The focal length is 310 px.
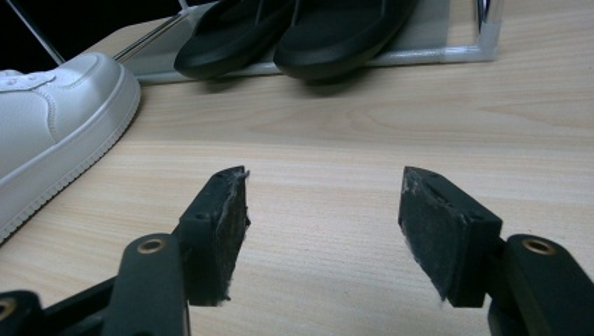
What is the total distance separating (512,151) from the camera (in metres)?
0.157

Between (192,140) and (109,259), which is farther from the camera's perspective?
(192,140)

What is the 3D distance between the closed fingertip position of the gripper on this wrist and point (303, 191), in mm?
65

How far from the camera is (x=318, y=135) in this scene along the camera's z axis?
0.210 meters

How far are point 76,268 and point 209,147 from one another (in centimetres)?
11.4

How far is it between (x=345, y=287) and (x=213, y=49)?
0.230 m

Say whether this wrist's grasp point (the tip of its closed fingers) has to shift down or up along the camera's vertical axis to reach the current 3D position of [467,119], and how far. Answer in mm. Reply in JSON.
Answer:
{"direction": "up", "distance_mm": 35}

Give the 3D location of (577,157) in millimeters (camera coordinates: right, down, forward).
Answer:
(135, -5, 145)

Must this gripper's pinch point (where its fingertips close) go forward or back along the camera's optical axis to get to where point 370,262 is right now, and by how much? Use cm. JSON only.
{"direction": "forward", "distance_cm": 2.4}

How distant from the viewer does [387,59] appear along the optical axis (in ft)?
0.792

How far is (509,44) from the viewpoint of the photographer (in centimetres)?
22.5

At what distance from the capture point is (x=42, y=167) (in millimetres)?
233

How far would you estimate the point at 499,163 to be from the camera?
0.155m

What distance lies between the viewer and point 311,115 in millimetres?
228

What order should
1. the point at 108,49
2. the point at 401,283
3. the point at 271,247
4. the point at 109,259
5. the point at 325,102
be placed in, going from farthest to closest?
the point at 108,49, the point at 325,102, the point at 109,259, the point at 271,247, the point at 401,283

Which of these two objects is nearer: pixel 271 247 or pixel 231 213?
pixel 231 213

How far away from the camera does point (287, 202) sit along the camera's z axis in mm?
174

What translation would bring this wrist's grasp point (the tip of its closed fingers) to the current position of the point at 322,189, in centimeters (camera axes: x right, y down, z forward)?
(0.6, 0.6, 6.2)

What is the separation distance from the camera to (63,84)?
260mm

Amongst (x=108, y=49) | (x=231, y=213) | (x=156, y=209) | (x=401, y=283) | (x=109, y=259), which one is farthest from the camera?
(x=108, y=49)

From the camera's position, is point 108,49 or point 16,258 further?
point 108,49

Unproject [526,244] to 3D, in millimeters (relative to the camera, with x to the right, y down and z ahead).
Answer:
(49, 16, 64)

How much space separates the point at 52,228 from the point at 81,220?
0.024 metres

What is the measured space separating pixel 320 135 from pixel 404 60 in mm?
96

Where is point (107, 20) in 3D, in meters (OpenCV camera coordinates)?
(-0.921, -0.718, 1.469)

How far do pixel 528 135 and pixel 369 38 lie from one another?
117 mm

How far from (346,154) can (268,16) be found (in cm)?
18.9
